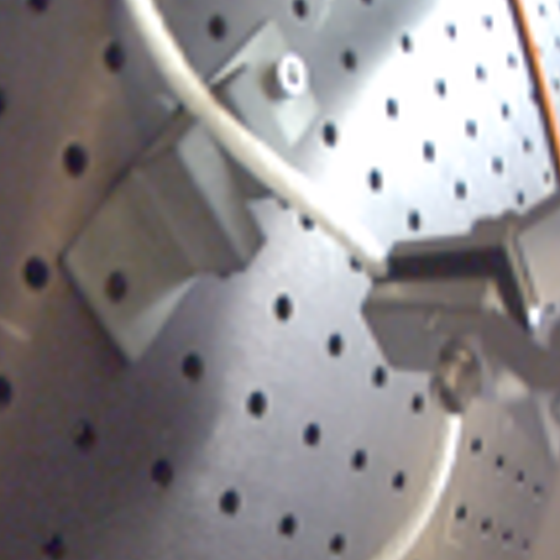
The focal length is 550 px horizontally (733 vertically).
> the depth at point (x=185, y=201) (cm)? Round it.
14
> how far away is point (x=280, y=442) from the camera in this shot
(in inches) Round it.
7
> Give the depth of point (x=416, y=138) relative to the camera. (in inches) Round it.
9
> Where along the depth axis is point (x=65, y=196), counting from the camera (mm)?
135
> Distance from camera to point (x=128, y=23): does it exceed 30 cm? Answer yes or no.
No.
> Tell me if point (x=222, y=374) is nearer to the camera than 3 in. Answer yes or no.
No.
